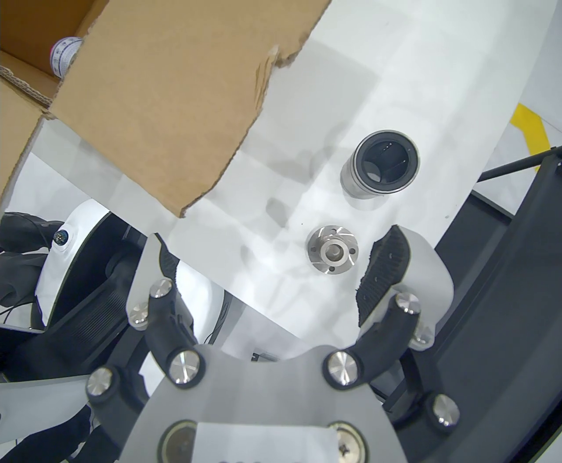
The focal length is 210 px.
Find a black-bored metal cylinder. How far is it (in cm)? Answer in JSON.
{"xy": [380, 164], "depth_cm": 21.9}
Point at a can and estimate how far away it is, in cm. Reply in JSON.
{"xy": [66, 48], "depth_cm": 21.5}
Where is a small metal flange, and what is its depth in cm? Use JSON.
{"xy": [332, 256], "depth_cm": 23.2}
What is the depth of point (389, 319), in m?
0.070
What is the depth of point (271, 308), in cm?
26.0
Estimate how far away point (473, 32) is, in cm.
20.3
